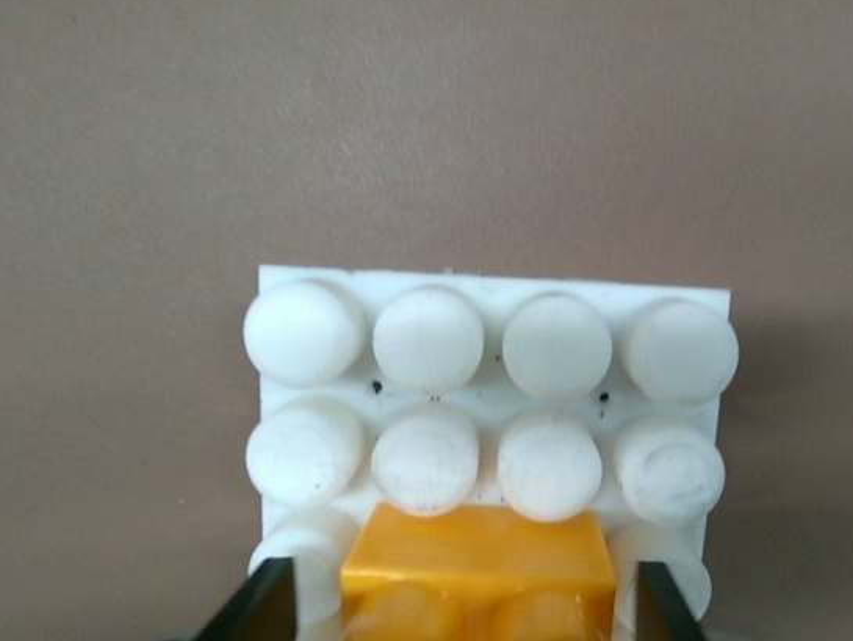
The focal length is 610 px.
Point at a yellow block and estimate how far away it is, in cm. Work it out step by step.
Position in the image: (481, 599)
Endpoints: (342, 608), (611, 617)
Span in pixels = √((611 − 342)² + (617 − 608)²) = 269 px
Actual span ≈ 6.2 cm
Distance = focal length × actual span ÷ span in pixels = 610 × 6.2 ÷ 269 = 14.1 cm
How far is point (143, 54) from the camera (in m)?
0.16
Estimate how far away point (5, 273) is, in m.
0.17
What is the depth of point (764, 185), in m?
0.16
